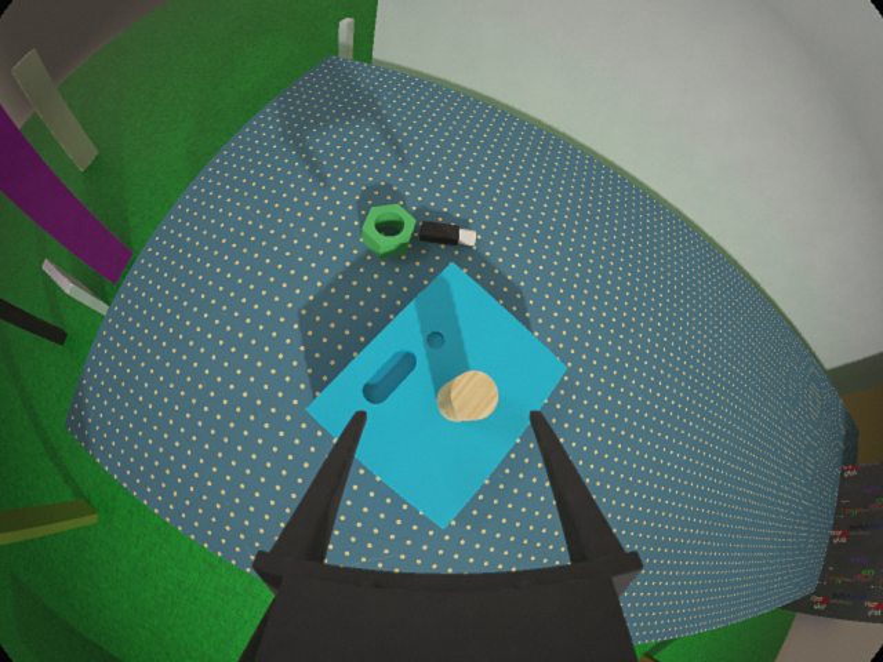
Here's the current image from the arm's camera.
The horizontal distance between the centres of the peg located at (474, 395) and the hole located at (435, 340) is 4 cm.
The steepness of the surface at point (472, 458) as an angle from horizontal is 0°.
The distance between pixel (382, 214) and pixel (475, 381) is 16 cm.
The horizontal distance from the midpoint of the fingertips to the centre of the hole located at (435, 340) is 5 cm.
